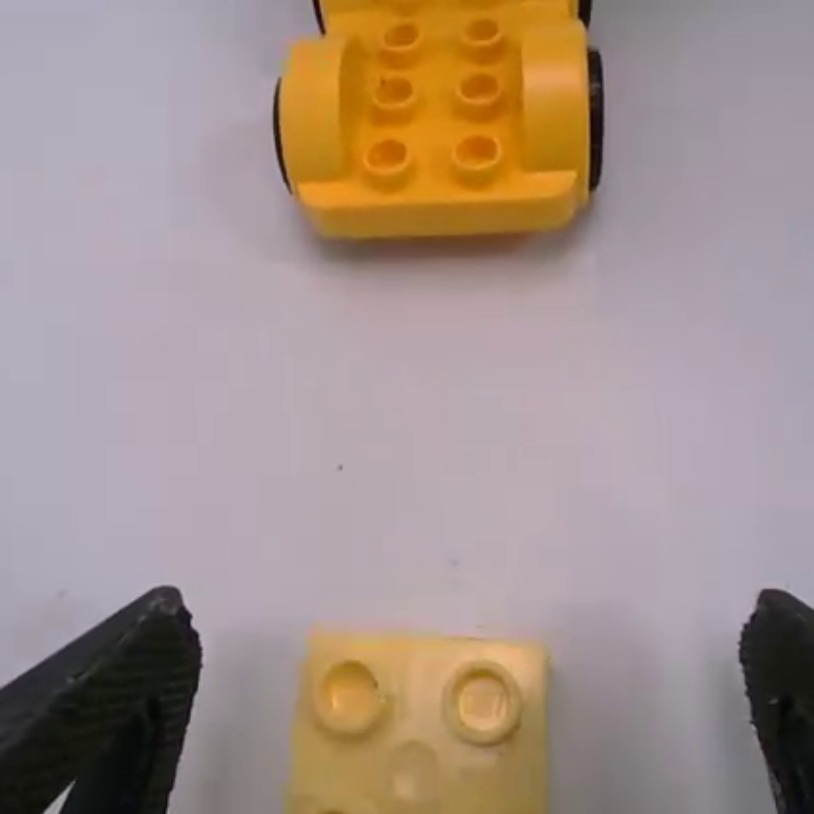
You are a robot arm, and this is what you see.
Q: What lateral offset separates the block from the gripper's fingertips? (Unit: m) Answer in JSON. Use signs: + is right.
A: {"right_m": -0.006}
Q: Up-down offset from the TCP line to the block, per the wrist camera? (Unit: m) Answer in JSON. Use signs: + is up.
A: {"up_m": -0.009}
